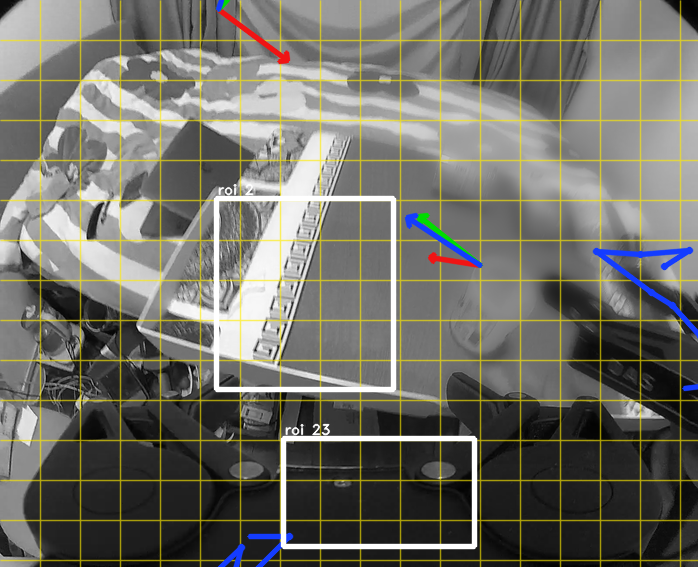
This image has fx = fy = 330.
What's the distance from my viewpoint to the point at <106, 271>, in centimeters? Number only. 61.5
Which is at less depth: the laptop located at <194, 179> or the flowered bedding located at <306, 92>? laptop
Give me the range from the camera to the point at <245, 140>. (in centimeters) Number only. 79.5
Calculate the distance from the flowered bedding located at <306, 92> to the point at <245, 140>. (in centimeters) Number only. 32.7
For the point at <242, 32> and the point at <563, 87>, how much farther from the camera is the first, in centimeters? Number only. 15.6
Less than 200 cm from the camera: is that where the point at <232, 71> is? Yes
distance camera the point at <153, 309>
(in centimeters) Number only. 27.5
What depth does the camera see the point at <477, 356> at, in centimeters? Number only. 30.0
